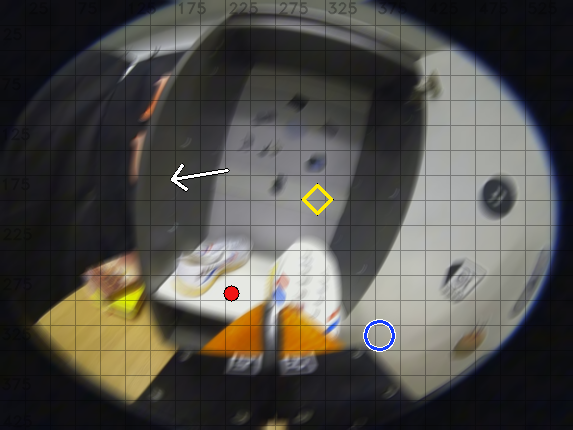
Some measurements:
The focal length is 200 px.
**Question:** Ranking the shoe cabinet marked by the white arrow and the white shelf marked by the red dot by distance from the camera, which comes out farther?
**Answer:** the white shelf

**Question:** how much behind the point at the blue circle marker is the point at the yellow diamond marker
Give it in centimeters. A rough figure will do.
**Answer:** 32 centimeters

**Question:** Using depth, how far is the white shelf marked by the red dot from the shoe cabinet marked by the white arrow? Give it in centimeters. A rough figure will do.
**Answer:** 24 centimeters

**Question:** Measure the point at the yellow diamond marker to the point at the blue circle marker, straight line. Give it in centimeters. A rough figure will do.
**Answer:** 38 centimeters

